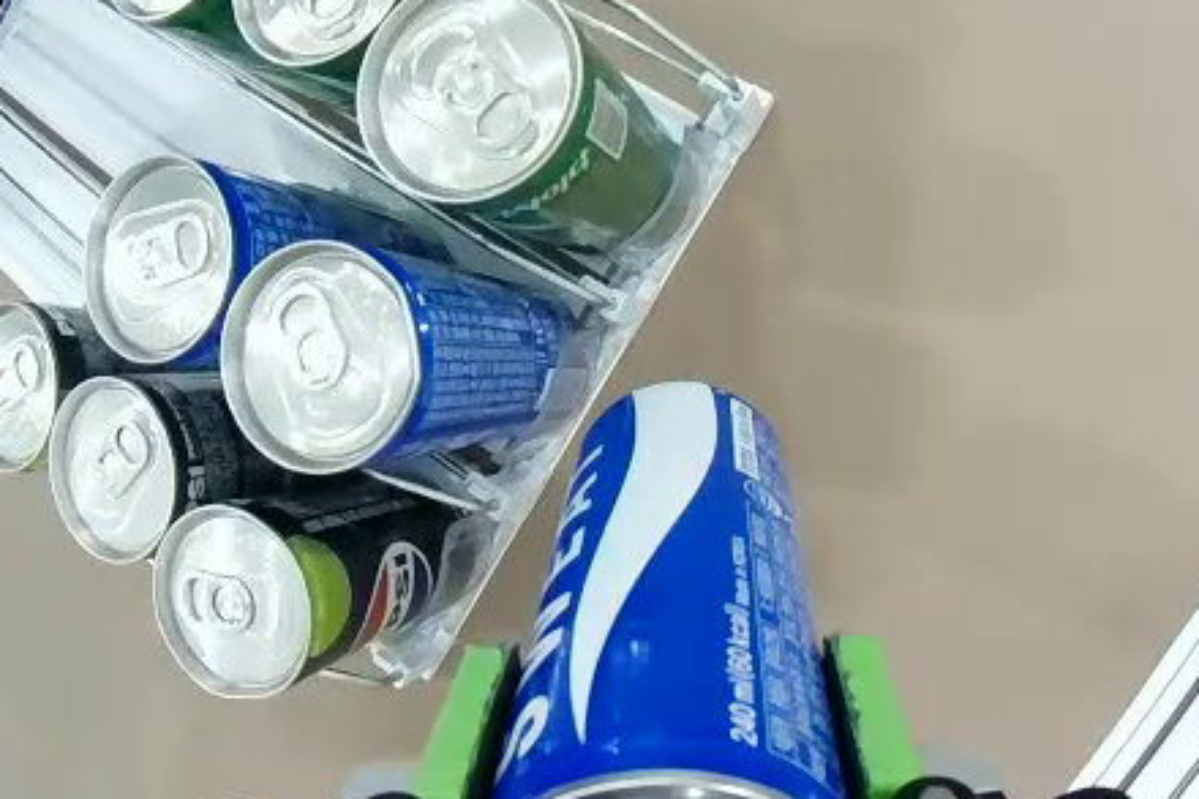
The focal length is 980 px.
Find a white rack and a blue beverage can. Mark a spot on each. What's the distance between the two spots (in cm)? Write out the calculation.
White rack: at (36, 154), depth ≈ 39.0 cm
Blue beverage can: at (363, 358), depth ≈ 20.8 cm
Difference in the image plane ≈ 25.7 cm
Depth difference = 39.0 - 20.8 = 18.2 cm
Total distance = √(difference in the image plane² + depth difference²) = √(25.7² + 18.2²) = 31.5 cm
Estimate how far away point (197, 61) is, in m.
0.37
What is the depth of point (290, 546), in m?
0.23
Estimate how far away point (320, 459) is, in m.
0.21
